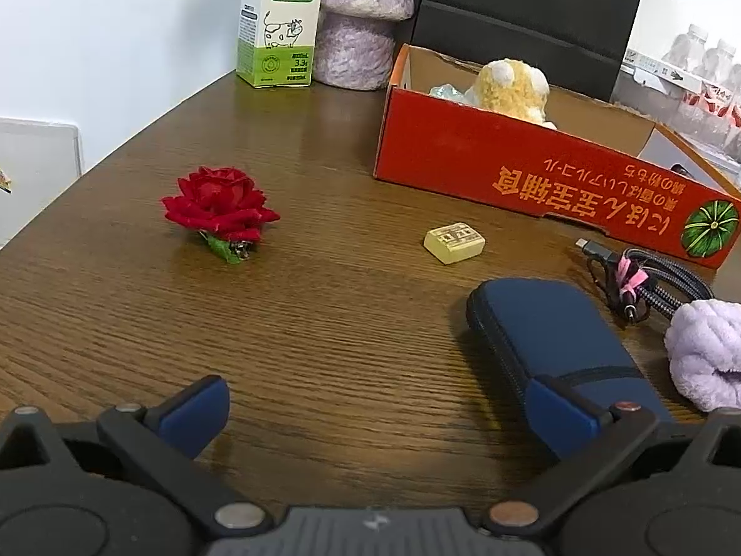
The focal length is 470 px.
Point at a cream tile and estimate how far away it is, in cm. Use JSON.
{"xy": [454, 242], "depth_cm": 26.2}
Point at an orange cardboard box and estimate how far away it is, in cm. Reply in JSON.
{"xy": [506, 159], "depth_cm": 31.1}
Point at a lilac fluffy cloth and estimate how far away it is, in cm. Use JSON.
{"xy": [738, 360], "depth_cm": 17.4}
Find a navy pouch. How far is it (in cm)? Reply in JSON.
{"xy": [556, 341], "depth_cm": 18.2}
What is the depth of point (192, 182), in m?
0.23
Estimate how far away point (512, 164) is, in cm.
31.2
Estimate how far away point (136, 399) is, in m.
0.15
